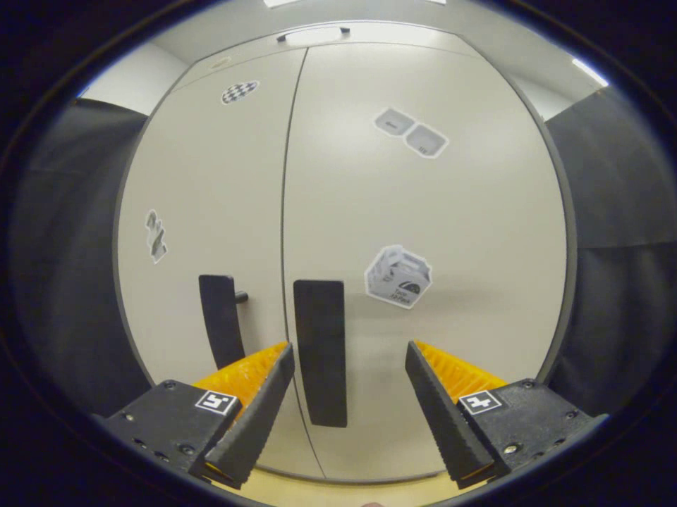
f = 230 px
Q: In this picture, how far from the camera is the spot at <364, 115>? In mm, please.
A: 157
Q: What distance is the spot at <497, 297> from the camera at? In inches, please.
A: 5.7
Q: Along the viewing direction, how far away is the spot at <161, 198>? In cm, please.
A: 18.3
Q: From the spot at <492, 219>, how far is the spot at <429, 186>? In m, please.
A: 0.058
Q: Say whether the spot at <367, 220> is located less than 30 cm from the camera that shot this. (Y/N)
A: Y
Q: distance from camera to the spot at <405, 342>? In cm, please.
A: 15.5
